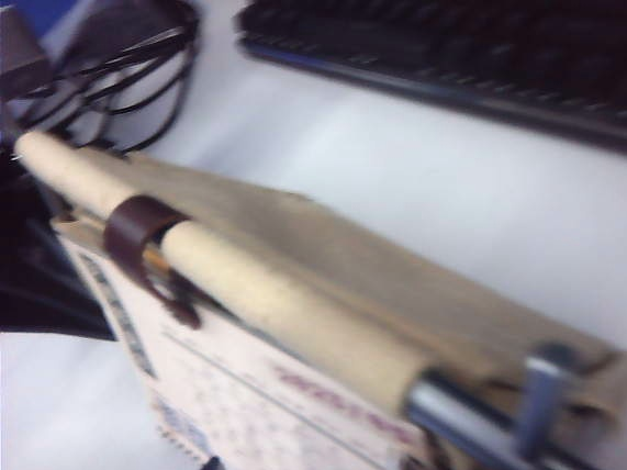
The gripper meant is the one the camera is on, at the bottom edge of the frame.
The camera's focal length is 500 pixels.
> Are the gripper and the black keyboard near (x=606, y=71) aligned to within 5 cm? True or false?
False.
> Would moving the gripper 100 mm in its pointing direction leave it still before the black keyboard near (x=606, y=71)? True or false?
True.
